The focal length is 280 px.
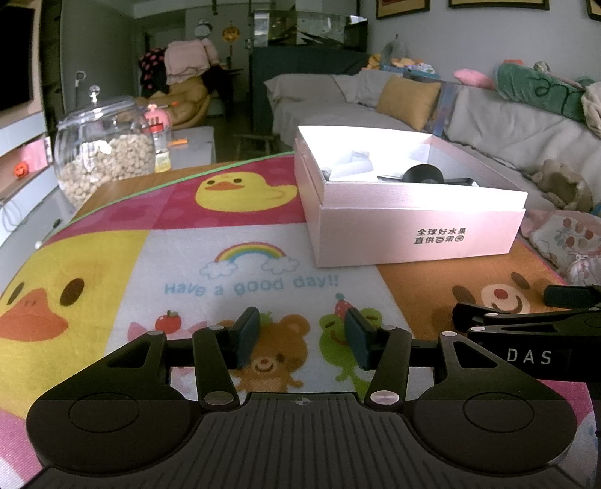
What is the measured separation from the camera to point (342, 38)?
206.0 centimetres

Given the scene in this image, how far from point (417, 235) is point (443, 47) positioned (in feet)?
5.665

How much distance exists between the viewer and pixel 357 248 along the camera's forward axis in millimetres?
205

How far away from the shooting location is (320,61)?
1.898m

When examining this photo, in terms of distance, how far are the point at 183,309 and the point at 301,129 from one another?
0.252 metres

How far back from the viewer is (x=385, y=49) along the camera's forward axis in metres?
1.624

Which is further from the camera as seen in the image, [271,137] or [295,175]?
[271,137]

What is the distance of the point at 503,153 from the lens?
82.8 centimetres

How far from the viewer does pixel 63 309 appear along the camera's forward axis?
0.518 feet

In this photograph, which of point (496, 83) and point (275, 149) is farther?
point (275, 149)

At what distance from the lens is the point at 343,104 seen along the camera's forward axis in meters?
1.680

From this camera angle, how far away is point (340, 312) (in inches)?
7.09

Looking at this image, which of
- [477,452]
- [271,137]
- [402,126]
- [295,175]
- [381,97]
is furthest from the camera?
[271,137]

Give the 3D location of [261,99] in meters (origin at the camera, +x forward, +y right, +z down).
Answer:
(1.954, -0.318, -1.159)

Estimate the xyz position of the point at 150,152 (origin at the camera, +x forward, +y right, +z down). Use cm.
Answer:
(59.2, -37.0, -23.7)

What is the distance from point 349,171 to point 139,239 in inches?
9.30

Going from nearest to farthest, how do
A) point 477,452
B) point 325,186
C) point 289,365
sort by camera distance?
point 477,452
point 289,365
point 325,186

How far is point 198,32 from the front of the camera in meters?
3.630

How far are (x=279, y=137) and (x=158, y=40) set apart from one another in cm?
405.9

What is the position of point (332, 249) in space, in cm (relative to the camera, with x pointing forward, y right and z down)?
(20.4, 2.2, 0.0)

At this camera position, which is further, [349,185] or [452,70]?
[452,70]

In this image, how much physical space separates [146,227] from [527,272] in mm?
383

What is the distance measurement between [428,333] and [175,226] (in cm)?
24.2
